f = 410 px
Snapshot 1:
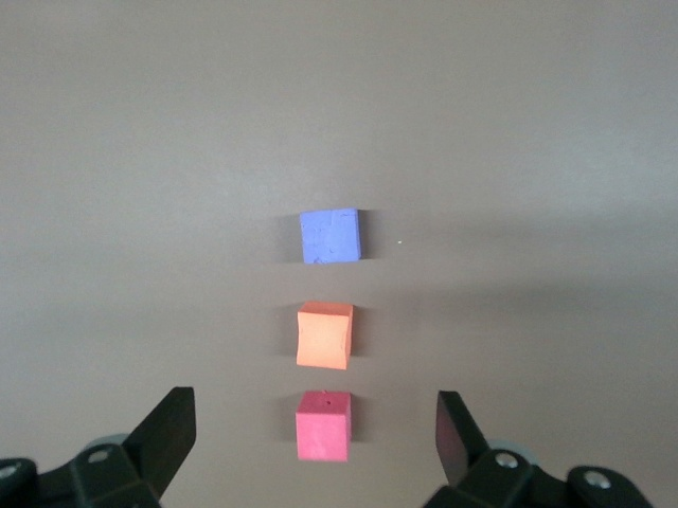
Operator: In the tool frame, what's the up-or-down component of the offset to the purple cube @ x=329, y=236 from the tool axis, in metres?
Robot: 0.061 meters up.
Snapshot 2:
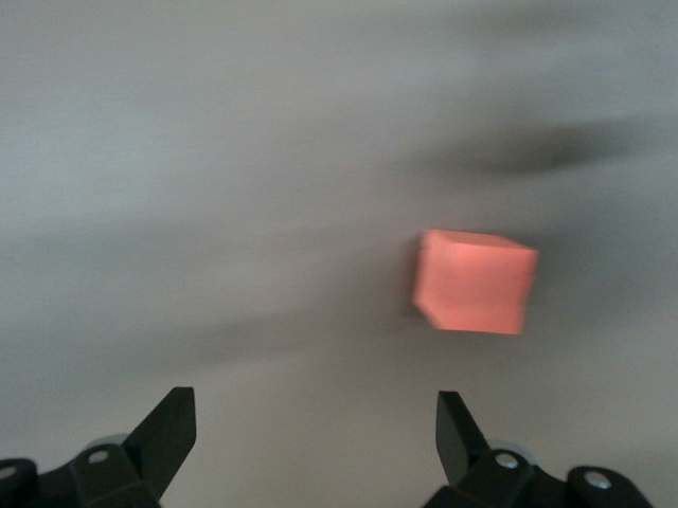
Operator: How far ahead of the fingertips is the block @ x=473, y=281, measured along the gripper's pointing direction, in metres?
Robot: About 0.118 meters.
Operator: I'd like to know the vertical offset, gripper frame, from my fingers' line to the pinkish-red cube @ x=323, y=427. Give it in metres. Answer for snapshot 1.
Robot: Looks like 0.164 meters down.
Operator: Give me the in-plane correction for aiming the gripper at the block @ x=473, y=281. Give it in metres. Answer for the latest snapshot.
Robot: Approximately 0.100 meters to the right and 0.036 meters up.
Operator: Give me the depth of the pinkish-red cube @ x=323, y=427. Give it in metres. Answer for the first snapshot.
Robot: Somewhere near 0.483 meters.
